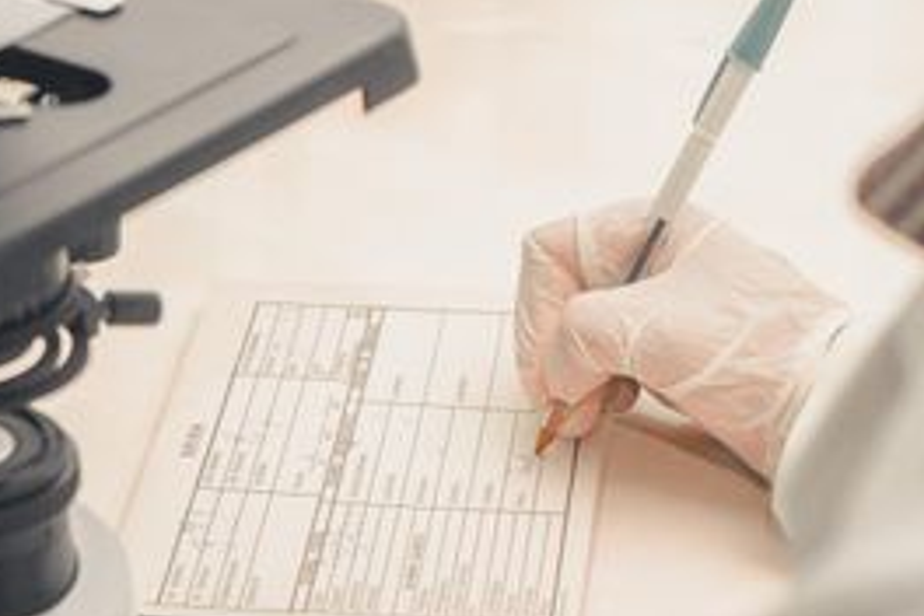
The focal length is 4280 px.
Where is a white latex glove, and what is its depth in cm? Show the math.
Pixel: (670, 327)
Edges: (519, 288), (817, 365)
Span in the image = √((817 − 519)² + (365 − 288)²) = 308 px
Physical span ≈ 7.8 cm
Distance from the camera = focal length × physical span ÷ span in the image = 4280 × 7.8 ÷ 308 = 108.4 cm
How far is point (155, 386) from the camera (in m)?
1.115
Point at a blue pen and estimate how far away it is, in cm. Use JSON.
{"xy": [705, 134], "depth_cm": 109.2}
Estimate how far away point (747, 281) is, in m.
1.095
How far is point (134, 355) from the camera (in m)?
1.131
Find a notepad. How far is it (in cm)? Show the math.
Pixel: (362, 484)
Edges: (152, 449), (589, 523)
Span in the image = √((589 − 152)² + (523 − 449)²) = 443 px
Physical span ≈ 11.0 cm
Distance from the camera = focal length × physical span ÷ span in the image = 4280 × 11.0 ÷ 443 = 106.3 cm
